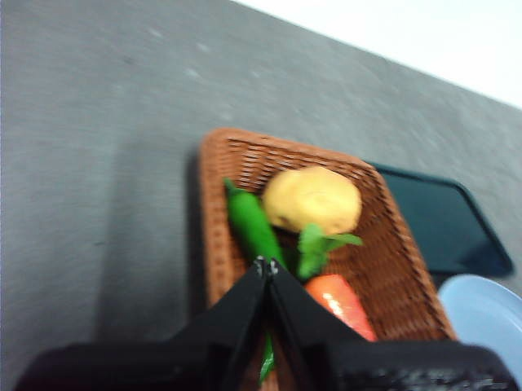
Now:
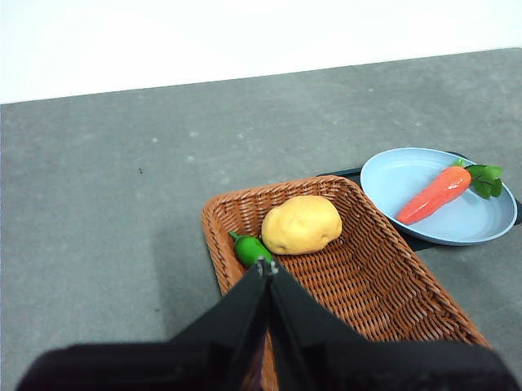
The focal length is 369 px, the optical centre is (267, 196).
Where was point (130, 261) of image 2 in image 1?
[82, 165]
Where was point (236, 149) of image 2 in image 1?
[246, 86]
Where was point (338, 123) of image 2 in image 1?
[359, 108]
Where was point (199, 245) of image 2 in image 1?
[177, 179]
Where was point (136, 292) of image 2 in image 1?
[79, 207]
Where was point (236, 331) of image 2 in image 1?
on the gripper
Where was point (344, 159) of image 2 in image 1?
[358, 147]
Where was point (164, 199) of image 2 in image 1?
[147, 107]
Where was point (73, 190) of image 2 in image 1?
[32, 46]
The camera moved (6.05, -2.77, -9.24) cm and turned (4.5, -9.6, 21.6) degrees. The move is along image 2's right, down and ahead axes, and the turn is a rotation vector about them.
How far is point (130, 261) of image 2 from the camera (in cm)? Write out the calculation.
Match in image 1: (82, 165)
Lens distortion: small
With the camera's turn undone = (82, 165) rotated by (-4.5, 9.6, -21.6) degrees = (159, 249)
Parallax in x = 159 - 130 = 29 px
Pixels from centre = 159 - 267 = -108 px
Depth = (focal length · move right - pixels from centre · move ahead) / parallax = (369 · 6.05 - (-108) · (-9.24)) / 29 = (2232.45 - 997.92) / 29 = 1234.53 / 29 = 42.6 cm
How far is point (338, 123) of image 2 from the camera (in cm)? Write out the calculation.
Match in image 1: (359, 108)
Lens distortion: small
With the camera's turn undone = (359, 108) rotated by (-4.5, 9.6, -21.6) degrees = (388, 94)
Parallax in x = 388 - 338 = 50 px
Pixels from centre = 388 - 267 = 121 px
Depth = (focal length · move right - pixels from centre · move ahead) / parallax = (369 · 6.05 - 121 · (-9.24)) / 50 = (2232.45 - (-1118.04)) / 50 = 3350.49 / 50 = 67.0 cm
